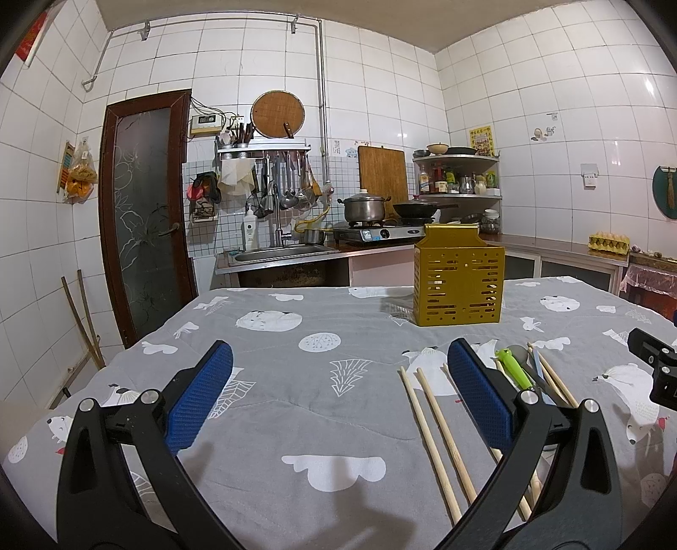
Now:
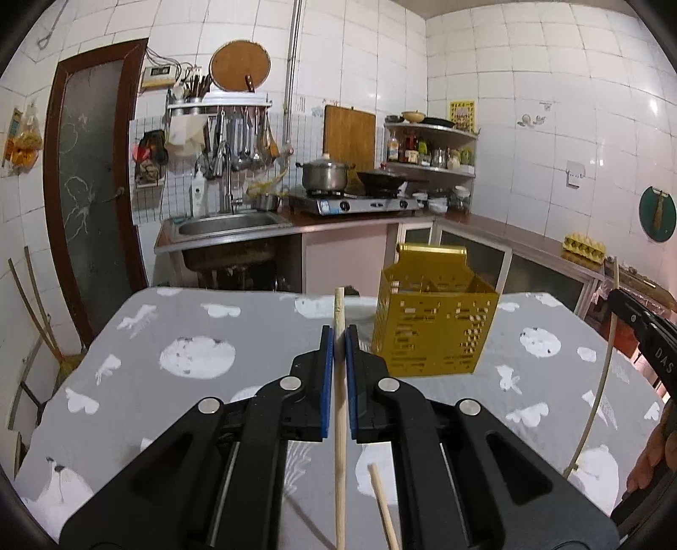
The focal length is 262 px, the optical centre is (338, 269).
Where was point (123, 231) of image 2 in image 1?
[178, 263]
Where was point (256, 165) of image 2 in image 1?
[301, 203]
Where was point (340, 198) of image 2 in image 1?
[380, 227]
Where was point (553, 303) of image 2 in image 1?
[573, 281]
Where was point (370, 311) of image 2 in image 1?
[410, 291]
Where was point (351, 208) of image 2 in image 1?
[391, 235]
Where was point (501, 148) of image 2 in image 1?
[521, 166]
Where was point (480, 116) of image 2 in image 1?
[498, 139]
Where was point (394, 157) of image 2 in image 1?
[426, 189]
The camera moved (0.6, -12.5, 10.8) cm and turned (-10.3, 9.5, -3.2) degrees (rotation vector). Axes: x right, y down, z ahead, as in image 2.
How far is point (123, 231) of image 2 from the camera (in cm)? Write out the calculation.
In image 1: (178, 263)
Lens distortion: too large to triangulate
Depth by eye ≈ 110.2 cm
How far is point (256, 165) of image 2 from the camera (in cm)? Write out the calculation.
In image 1: (301, 203)
Lens distortion: too large to triangulate
Depth by eye ≈ 136.1 cm
